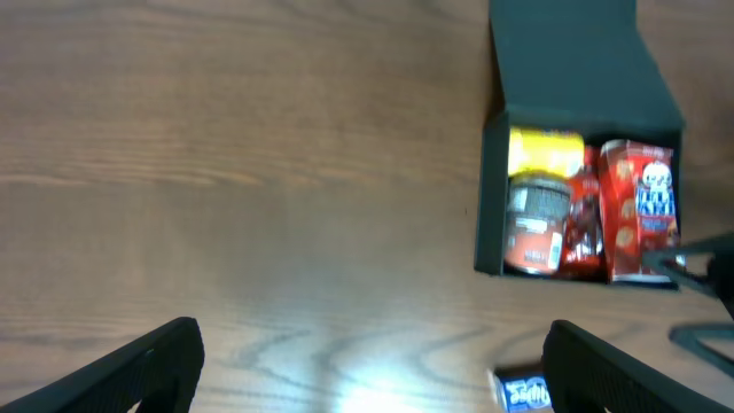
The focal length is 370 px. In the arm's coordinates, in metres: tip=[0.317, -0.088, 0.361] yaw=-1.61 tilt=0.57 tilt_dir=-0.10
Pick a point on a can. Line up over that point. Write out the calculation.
Can: at (539, 205)
Spot straight below the gripper: (356, 268)
Gap right in the picture ≈ 0.198 m
Gap up in the picture ≈ 0.072 m
Picture right, in the arm's axes = (cos(yaw), sin(yaw)) = (cos(-1.61), sin(-1.61)) = (-0.039, -0.999)
Picture up, in the arm's axes = (-sin(yaw), cos(yaw)) = (0.999, -0.039)
Move = gap right * picture right + gap up * picture up = 0.198 * (-0.039, -0.999) + 0.072 * (0.999, -0.039) = (0.064, -0.201) m
Target = tip + move = (0.317, -0.088) + (0.064, -0.201) = (0.381, -0.289) m
Length of the move = sqrt(0.064^2 + (-0.201)^2) = 0.211 m
Lined up before the move (within 0.02 m)? 0.211 >= 0.02, so no
